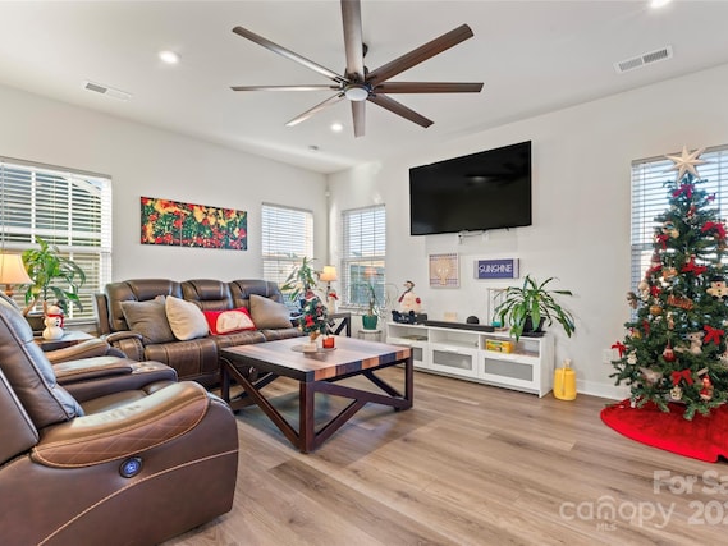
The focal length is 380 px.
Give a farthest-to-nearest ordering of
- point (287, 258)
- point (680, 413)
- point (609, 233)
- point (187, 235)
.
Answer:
1. point (287, 258)
2. point (187, 235)
3. point (609, 233)
4. point (680, 413)

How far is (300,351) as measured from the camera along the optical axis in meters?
2.98

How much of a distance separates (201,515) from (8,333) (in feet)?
3.36

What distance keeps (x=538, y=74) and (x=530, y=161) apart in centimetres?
95

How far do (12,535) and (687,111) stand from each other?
184 inches

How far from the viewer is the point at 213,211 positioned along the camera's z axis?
477 centimetres

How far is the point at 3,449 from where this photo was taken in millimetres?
1207

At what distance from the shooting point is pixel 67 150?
372 centimetres

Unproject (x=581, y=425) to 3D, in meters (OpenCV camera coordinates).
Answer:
(1.62, 1.14, 2.76)

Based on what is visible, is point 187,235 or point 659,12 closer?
point 659,12

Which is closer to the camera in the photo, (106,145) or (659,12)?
(659,12)

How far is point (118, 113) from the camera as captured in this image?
3.90 m

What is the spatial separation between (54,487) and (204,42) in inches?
106

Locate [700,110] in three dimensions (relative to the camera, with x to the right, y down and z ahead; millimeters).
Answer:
(2712, -1308, 2948)

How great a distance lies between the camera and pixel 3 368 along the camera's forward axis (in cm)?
123

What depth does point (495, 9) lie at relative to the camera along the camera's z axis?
2.27 metres

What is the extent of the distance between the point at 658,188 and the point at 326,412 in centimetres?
340

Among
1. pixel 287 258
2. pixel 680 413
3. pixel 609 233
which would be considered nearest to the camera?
pixel 680 413

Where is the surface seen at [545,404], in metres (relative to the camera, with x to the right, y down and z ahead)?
(1.59, 1.15, 3.24)

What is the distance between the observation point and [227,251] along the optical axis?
4.94 meters

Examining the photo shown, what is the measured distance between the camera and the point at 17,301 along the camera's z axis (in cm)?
350

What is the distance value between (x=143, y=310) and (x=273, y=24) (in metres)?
2.70

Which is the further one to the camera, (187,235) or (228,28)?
(187,235)
